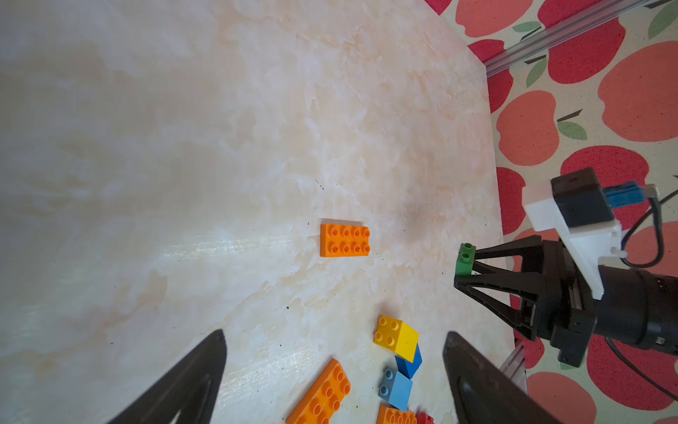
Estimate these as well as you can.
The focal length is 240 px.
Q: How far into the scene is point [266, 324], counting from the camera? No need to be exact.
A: About 203 mm
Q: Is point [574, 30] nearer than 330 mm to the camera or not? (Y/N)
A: N
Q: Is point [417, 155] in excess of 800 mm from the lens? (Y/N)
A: N
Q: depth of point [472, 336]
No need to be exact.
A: About 453 mm
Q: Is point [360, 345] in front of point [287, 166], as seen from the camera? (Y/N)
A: N
